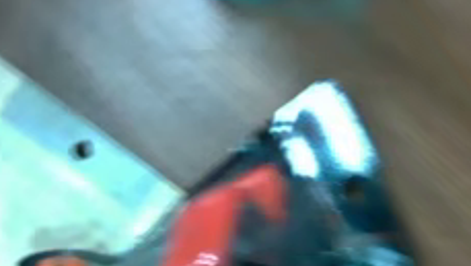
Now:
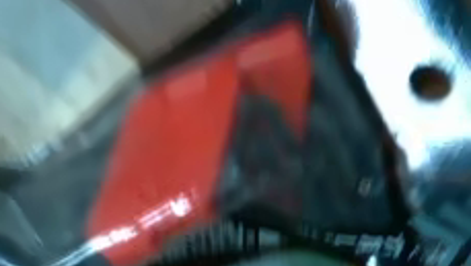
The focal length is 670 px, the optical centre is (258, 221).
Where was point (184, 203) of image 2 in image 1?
[210, 259]
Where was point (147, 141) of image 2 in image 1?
[189, 230]
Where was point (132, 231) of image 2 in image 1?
out of view
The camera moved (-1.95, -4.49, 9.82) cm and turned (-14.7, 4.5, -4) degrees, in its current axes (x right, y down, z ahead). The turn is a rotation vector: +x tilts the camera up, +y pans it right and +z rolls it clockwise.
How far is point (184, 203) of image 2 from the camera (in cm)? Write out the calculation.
Same point in image 1: (210, 259)
Lens distortion: small
With the camera's turn undone = (210, 259) rotated by (14.7, -4.5, 4) degrees = (159, 79)
Shift in y = 79 - 203 = -124 px
Pixels from centre = 79 - 221 = -142 px
Depth = (focal length · move down - pixels from centre · move ahead) / shift = (670 · (-4.49) - (-142) · 9.82) / (-124) = (-3008.3 - (-1394.44)) / (-124) = -1613.86 / (-124) = 13.0 cm
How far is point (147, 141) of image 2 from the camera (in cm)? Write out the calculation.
Same point in image 1: (189, 230)
Lens distortion: small
With the camera's turn undone = (189, 230) rotated by (14.7, -4.5, 4) degrees = (138, 47)
Shift in y = 47 - 141 = -94 px
Pixels from centre = 47 - 221 = -174 px
Depth = (focal length · move down - pixels from centre · move ahead) / shift = (670 · (-4.49) - (-174) · 9.82) / (-94) = (-3008.3 - (-1708.68)) / (-94) = -1299.62 / (-94) = 13.8 cm
